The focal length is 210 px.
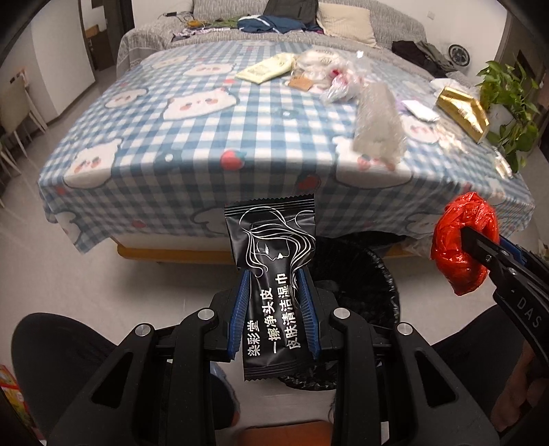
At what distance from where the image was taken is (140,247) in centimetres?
43.0

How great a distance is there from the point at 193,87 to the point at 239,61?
15.5 centimetres

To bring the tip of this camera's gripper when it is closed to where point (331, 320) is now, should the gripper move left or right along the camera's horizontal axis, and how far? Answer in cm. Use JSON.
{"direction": "right", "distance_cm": 2.3}

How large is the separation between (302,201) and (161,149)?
0.521ft

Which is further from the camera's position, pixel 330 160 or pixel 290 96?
pixel 290 96

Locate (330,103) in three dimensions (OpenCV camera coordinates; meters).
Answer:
(0.083, -0.174, 0.258)

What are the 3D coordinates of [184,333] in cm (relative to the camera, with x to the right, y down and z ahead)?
(-3.2, 3.9, 6.4)

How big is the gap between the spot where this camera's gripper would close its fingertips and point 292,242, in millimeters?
27

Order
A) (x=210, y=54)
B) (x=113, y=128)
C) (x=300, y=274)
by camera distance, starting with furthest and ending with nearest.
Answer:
(x=210, y=54)
(x=113, y=128)
(x=300, y=274)

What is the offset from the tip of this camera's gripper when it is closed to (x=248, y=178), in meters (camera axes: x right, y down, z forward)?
(-0.024, -0.081, 0.075)

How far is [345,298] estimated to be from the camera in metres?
0.46

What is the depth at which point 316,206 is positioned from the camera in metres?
0.25

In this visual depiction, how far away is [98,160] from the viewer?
0.18 metres

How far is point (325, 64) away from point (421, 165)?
0.805 feet

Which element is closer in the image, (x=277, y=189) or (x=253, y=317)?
(x=253, y=317)

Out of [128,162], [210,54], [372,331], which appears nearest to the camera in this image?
[372,331]

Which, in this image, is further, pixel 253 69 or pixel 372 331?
pixel 253 69

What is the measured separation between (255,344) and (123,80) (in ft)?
1.93

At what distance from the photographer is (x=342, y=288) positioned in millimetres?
453

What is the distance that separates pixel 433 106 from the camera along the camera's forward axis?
13.92 inches

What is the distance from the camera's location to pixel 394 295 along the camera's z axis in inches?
12.83

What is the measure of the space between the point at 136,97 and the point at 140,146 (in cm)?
17.3

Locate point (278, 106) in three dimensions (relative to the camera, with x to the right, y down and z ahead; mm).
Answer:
(8, -153, 240)

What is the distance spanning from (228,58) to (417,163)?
0.43 meters

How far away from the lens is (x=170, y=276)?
0.58 meters

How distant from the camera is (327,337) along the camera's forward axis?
0.07 metres

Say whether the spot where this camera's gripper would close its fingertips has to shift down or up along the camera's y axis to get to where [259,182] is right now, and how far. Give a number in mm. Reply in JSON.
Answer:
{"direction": "up", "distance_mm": 78}
